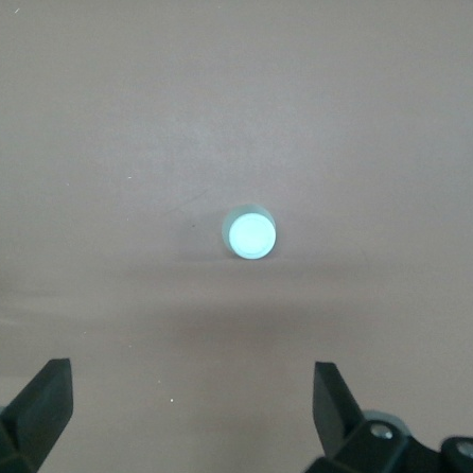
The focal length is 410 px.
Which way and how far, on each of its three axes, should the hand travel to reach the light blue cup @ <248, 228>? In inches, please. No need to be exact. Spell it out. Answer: Two inches to the right; one inch up; thirteen inches forward.
